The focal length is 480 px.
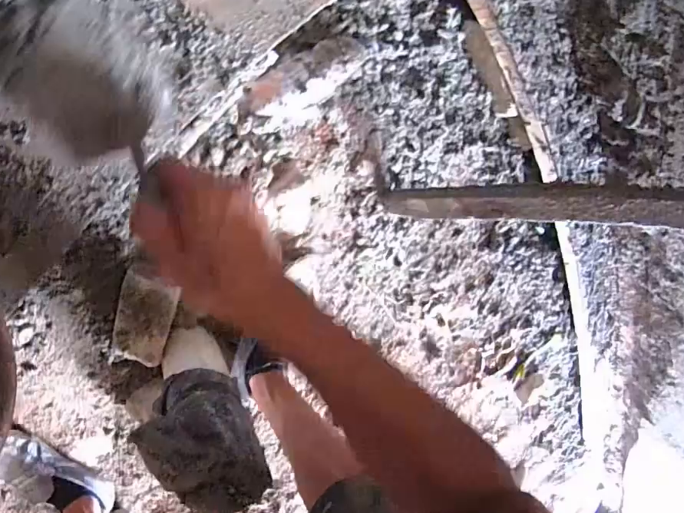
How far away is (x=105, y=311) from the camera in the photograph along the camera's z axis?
1.882 ft

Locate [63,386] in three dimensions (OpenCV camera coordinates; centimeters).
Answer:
(-40.2, 18.9, 58.6)

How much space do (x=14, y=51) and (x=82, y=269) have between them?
0.365 metres

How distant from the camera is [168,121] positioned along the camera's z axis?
444 millimetres

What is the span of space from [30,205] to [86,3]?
0.725 feet

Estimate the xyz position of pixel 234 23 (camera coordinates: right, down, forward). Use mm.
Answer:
(-95, -244, 442)

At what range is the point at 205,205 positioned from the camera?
0.283 m

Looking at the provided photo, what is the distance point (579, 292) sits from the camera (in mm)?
1050

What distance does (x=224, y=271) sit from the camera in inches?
11.24

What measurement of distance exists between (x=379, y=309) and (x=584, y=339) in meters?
0.723

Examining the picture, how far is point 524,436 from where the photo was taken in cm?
138.8

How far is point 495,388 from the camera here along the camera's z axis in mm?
1138

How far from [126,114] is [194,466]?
0.340 metres

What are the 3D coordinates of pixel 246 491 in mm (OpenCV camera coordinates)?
(-90, 245, 445)

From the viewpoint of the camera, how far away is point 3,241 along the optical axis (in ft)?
1.316

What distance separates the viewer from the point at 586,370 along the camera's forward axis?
1.358 m
